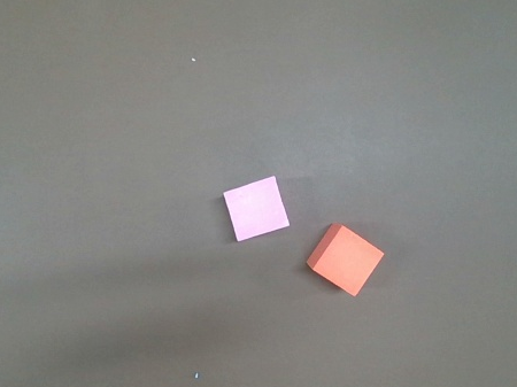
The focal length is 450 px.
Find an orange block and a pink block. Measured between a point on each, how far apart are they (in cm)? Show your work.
Orange block: pixel (342, 256), depth ~ 51.5 cm
Pink block: pixel (255, 207), depth ~ 51.5 cm
Offset in the image plane ~ 11.6 cm
Depth offset = 51.5 - 51.5 = 0.0 cm
Total distance = sqrt(offset in the image plane**2 + depth offset**2) = sqrt(11.6**2 + 0.0**2) = 11.6 cm
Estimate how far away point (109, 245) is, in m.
0.582
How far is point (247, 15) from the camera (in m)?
0.554
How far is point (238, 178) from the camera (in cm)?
57.0
